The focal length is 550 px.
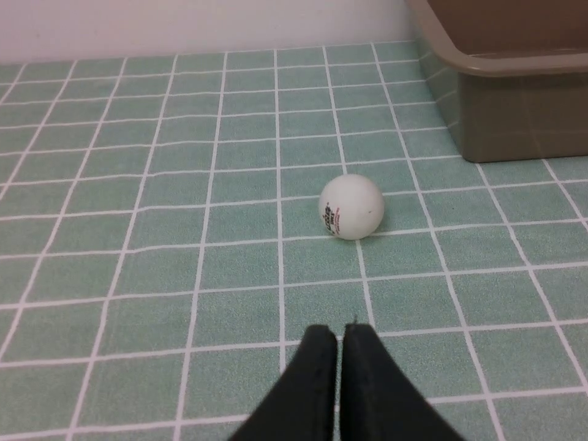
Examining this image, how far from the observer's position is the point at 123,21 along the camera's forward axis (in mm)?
528

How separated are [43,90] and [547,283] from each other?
432mm

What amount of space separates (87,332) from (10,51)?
36.7 cm

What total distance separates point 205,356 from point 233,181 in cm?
14.6

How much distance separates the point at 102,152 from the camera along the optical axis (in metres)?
0.419

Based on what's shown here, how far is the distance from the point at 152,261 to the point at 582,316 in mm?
241

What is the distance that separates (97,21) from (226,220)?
0.942 ft

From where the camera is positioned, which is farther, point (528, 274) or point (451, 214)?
point (451, 214)

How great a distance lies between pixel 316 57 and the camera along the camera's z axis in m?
0.534

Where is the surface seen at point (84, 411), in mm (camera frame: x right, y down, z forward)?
(-94, 86, 256)

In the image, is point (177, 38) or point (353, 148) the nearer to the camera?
point (353, 148)

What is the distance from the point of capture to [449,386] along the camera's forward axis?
0.845 ft

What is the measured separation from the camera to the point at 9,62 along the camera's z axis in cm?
54.2

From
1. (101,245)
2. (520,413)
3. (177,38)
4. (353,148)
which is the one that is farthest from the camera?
(177,38)

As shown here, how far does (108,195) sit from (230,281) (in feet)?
0.393

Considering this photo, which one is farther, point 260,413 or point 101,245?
point 101,245

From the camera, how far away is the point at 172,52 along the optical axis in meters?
0.549

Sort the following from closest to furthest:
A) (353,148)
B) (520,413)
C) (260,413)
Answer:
(260,413) < (520,413) < (353,148)

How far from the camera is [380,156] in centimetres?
40.5

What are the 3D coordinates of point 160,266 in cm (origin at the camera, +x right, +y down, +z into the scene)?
(-7.7, 2.7, 32.6)

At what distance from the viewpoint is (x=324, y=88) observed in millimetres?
489

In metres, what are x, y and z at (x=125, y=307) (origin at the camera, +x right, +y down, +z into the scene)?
(-0.090, 0.047, 0.303)

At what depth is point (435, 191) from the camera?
0.371 m
